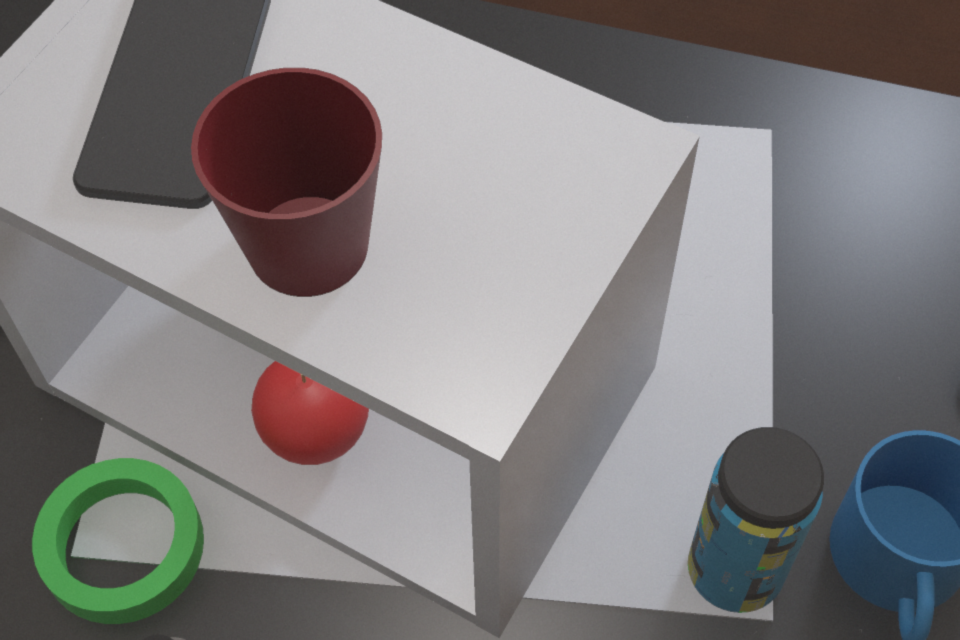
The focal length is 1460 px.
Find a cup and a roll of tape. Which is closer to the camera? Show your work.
Cup: at (293, 168), depth ≈ 75.7 cm
Roll of tape: at (94, 491), depth ≈ 96.0 cm
Comparison: 75.7 < 96.0
Answer: cup
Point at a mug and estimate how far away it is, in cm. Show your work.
Location: (908, 520)
Endpoints: (895, 435), (895, 610)
Size in the image = 610 - 435 = 175 px
Real size ≈ 11.3 cm
Depth = focal length · real size / size in the image = 1460 · 11.3 / 175 = 94.3 cm
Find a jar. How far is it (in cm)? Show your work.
Location: (755, 518)
Endpoints: (706, 496), (802, 542)
Size in the image = √((802 - 706)² + (542 - 496)²) = 106 px
Real size ≈ 6.0 cm
Depth = focal length · real size / size in the image = 1460 · 6.0 / 106 = 82.6 cm
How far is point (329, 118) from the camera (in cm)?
72.6
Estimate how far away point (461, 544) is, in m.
0.937
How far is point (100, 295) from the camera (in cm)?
101.1
